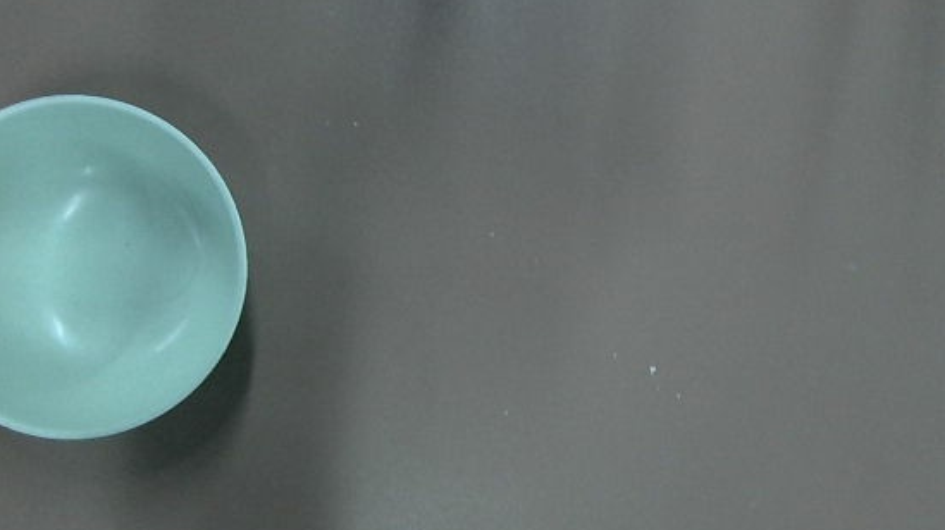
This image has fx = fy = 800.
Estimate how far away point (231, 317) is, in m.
0.32
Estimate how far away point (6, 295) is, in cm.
34.8
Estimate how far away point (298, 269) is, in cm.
37.4
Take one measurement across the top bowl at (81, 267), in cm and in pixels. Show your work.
Physical size ~ 13.5 cm
Edges: (81, 97), (81, 437)
Apparent size = 437 - 97 = 340 px
